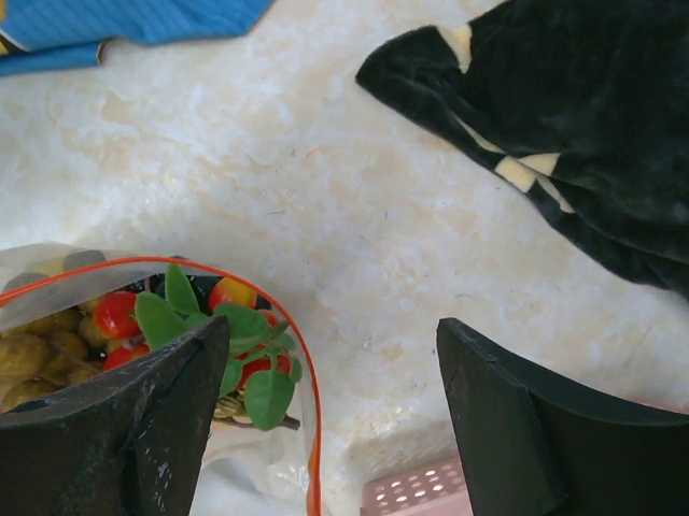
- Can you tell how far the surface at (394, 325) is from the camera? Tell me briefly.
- Roughly 15.2 inches from the viewpoint.
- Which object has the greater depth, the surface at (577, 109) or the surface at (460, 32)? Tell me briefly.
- The surface at (460, 32) is the farther one.
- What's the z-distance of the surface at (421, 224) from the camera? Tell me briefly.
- 15.6 inches.
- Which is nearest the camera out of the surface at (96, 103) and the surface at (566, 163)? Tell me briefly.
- The surface at (566, 163) is closer to the camera.
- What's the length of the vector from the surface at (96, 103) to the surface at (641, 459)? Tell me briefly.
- Just about 18.9 inches.
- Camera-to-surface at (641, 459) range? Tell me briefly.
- Roughly 2.0 inches.
